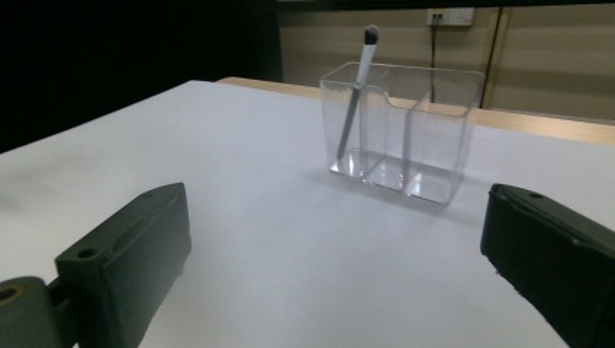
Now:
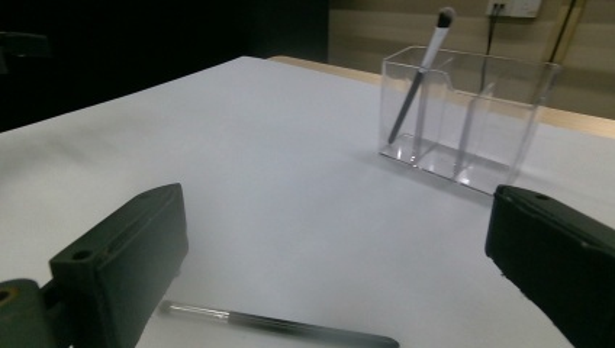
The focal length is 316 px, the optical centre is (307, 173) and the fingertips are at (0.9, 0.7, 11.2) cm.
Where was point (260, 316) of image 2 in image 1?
out of view
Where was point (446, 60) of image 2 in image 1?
[381, 74]
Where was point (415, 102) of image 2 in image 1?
[356, 117]
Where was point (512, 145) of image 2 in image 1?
[452, 152]
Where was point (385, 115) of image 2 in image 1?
[329, 132]
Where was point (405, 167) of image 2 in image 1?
[354, 182]
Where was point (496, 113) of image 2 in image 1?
[432, 123]
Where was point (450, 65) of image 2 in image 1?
[387, 79]
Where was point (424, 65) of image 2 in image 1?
[359, 82]
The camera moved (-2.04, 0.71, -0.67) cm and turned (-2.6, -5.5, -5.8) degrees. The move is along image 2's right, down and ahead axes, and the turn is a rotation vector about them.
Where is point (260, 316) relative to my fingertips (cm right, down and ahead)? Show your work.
Same point in image 1: out of view, so can't triangulate
Estimated depth ≈ 19.8 cm
Right of the camera = (x − centre x) × depth / focal length = (260 − 307) × 19.8 / 316 = -2.9 cm
Down from the camera = (y − centre y) × depth / focal length = (316 − 173) × 19.8 / 316 = 9.0 cm
From the fingertips = (right, down, depth) − fingertips = (-2.9, 9.0, 19.8) − (0.9, 0.7, 11.2) = (-3.8, 8.3, 8.6) cm
Between the fingers? no
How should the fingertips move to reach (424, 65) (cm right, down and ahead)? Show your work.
Same point in image 1: (359, 82)
Lens distortion: small
Without the rotation = (359, 82) rotated by (2.6, 5.5, 5.8) degrees = (402, 72)
Shift in x = 402 − 424 = -22 px
Pixels from centre = 402 − 307 = 95 px
Depth = (focal length × move right − pixels from centre × move ahead) / shift = (316 × (-2.04) − 95 × (-0.67)) / (-22) = (-644.64 − (-63.65)) / (-22) = -580.99 / (-22) = 26.4 cm
Right of the camera = (x − centre x) × depth / focal length = (424 − 307) × 26.4 / 316 = 9.8 cm
Down from the camera = (y − centre y) × depth / focal length = (65 − 173) × 26.4 / 316 = -9.0 cm
From the fingertips = (right, down, depth) − fingertips = (9.8, -9.0, 26.4) − (0.9, 0.7, 11.2) = (8.9, -9.7, 15.2) cm
Between the fingers? no
